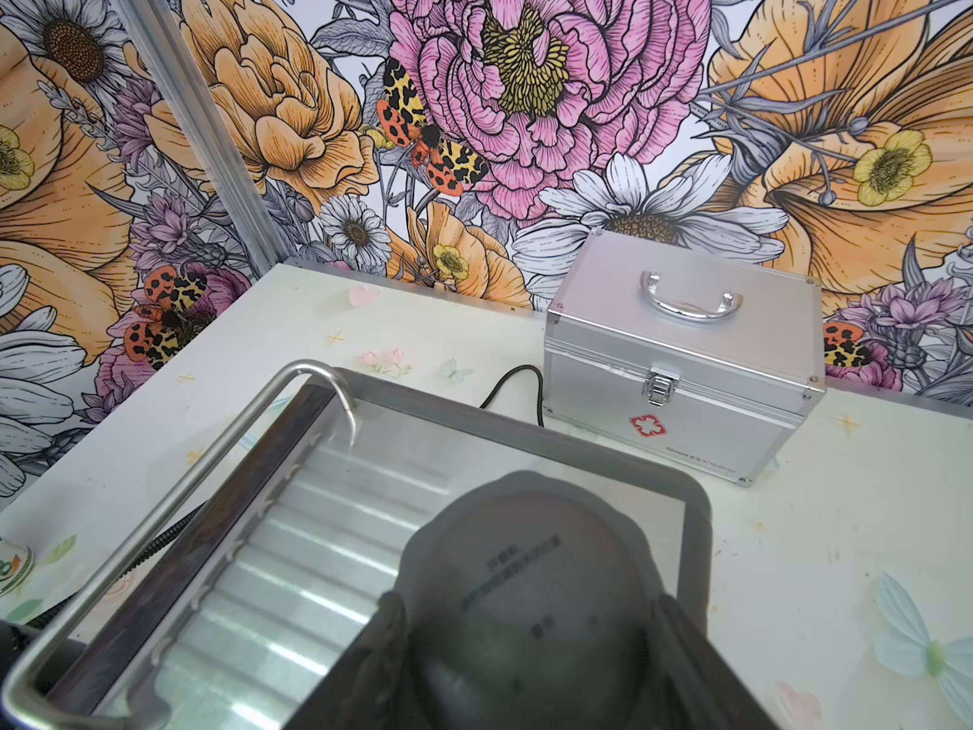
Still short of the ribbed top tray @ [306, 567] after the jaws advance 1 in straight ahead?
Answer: yep
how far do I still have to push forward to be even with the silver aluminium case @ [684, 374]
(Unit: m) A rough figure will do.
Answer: approximately 0.30 m
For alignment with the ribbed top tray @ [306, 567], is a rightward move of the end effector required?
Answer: nope
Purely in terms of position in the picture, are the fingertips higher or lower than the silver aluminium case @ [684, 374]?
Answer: lower
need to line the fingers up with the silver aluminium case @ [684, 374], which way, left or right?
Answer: right
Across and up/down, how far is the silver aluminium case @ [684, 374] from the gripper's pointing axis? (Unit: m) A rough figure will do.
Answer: 0.15 m right, 0.09 m down
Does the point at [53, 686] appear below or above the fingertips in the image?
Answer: below
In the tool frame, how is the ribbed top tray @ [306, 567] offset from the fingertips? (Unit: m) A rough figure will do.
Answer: 0.09 m left, 0.04 m down, 0.05 m forward
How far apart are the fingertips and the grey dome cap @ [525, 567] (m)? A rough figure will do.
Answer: approximately 0.01 m
